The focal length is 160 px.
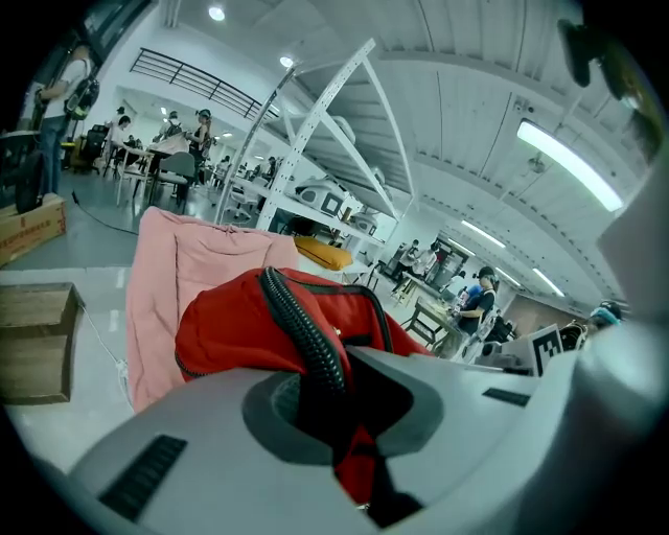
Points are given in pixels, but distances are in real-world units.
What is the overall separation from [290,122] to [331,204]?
0.643m

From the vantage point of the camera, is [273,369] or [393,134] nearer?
[273,369]

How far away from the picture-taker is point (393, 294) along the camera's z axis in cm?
345.1

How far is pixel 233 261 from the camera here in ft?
1.762

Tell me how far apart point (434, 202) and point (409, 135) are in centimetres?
230.3

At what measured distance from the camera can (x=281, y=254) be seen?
2.259ft

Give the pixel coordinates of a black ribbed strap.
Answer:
(297, 324)

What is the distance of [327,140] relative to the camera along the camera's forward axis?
2.440 ft

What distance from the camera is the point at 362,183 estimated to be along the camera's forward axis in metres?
1.312

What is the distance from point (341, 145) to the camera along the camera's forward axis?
683mm

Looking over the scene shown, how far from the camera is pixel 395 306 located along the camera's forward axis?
9.888ft

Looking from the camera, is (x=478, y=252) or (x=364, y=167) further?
(x=478, y=252)

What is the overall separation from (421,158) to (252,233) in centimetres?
314.5

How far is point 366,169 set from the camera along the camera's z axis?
36.10 inches

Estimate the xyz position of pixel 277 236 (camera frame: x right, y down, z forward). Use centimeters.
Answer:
(-26.2, -14.2, 70.0)

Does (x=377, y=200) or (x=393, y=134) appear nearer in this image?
(x=393, y=134)

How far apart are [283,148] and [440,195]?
16.574 ft

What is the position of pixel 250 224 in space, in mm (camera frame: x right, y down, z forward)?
(-1664, -859, 2865)
